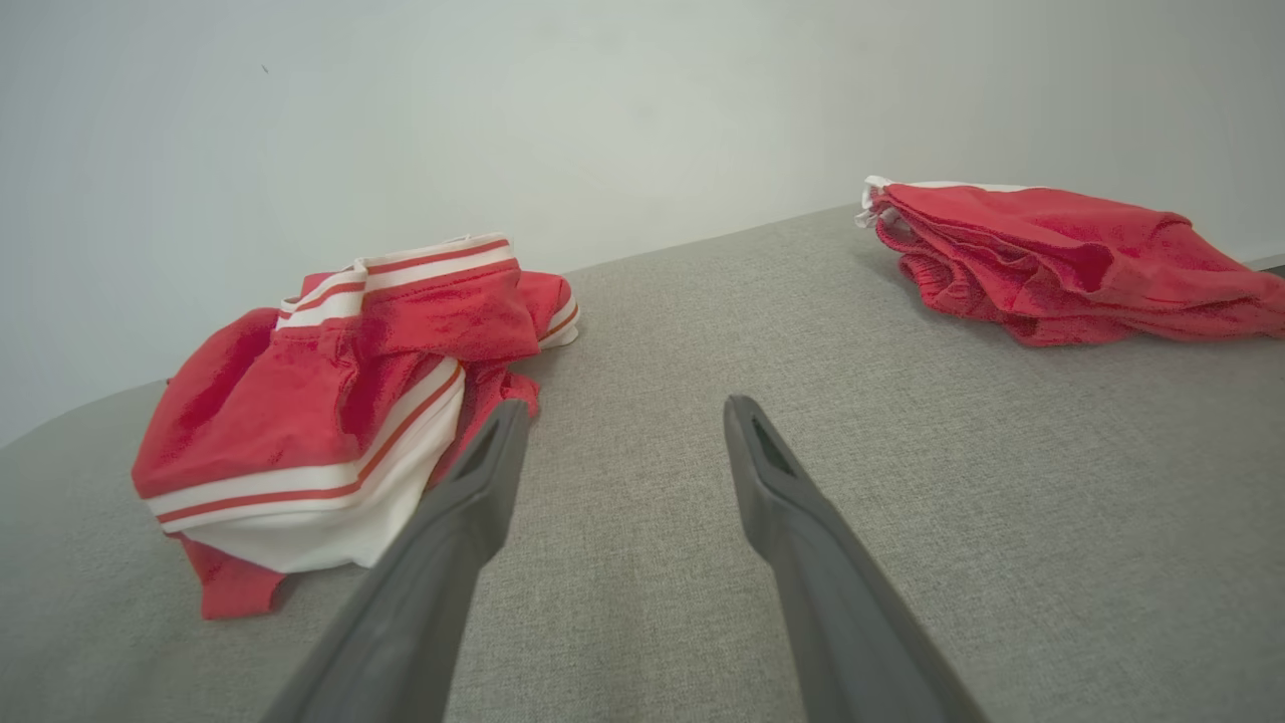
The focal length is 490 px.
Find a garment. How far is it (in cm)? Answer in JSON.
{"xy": [318, 405], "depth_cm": 19.1}
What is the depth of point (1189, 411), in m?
0.191
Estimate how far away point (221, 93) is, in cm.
50.9
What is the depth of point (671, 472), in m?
0.218
